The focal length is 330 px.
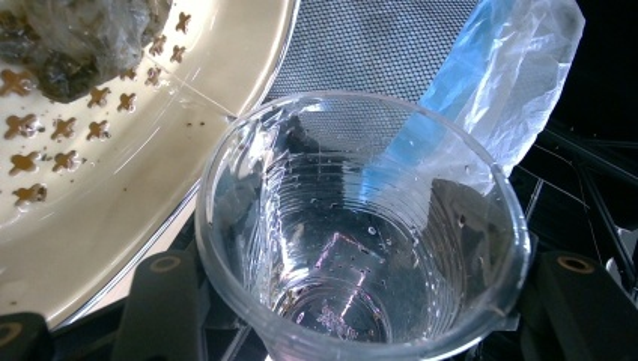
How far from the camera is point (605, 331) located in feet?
0.165

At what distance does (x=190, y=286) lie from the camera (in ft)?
0.196

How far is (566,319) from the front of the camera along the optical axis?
5.4 centimetres

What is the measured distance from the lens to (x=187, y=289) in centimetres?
5.9

